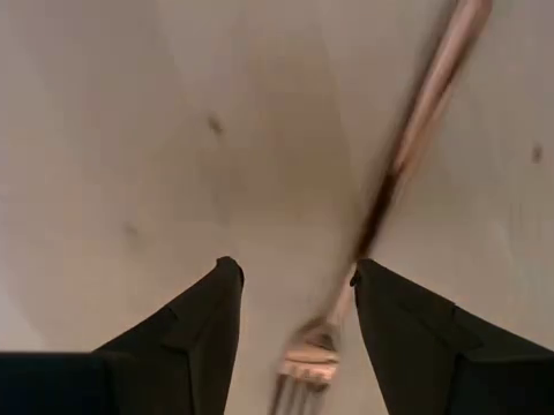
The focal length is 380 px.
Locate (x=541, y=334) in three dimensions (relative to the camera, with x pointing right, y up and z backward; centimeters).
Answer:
(9.6, -4.6, -13.5)

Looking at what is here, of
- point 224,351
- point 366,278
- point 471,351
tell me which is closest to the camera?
point 471,351

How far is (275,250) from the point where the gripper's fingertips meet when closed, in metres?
0.028

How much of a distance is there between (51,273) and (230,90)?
0.340ft

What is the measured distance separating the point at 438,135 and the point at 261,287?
8.0 cm

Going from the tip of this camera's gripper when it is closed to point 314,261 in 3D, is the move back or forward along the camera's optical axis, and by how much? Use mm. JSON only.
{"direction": "forward", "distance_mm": 25}

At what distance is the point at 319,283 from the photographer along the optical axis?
0.137 metres

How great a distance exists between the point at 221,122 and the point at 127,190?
0.043 m

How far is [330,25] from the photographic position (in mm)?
112

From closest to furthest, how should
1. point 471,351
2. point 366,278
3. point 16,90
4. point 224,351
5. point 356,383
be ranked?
point 471,351
point 224,351
point 366,278
point 16,90
point 356,383

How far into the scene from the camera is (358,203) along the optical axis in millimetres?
127

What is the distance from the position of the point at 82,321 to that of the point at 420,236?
13.8 centimetres

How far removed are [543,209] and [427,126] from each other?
47 mm

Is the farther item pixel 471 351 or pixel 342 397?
pixel 342 397

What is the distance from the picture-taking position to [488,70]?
111mm

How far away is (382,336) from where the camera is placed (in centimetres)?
9.0

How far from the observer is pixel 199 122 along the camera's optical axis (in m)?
0.124

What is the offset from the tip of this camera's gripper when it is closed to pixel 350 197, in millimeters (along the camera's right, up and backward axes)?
(17, 23, -16)

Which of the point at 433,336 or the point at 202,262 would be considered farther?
the point at 202,262

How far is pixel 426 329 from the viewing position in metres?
0.070

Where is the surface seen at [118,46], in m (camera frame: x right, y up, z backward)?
(-0.051, 0.052, -0.119)

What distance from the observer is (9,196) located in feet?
0.457

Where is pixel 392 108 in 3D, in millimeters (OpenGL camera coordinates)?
(36, 31, -117)

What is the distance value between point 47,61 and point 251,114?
0.232 ft

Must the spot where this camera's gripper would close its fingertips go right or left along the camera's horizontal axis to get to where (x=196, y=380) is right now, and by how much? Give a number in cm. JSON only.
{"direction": "left", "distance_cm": 2.1}

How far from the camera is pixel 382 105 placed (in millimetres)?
117
